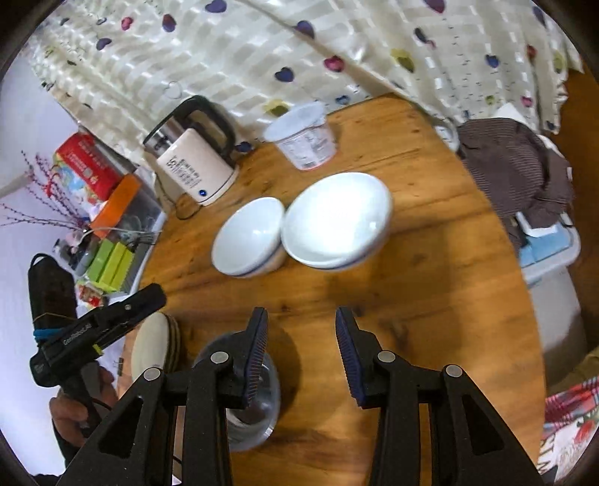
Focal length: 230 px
How far apart are pixel column 233, row 274 and the steel bowl located at column 258, row 407 in real space, point to point? about 6.0 inches
Checking: how far is pixel column 341, row 443 from pixel column 180, row 298? about 14.4 inches
Which has the larger distance to the camera, pixel column 148, row 340 or the steel bowl located at column 258, row 407? pixel column 148, row 340
Which sits in front relative to the camera, pixel column 233, row 274 or pixel column 435, row 125? pixel column 233, row 274
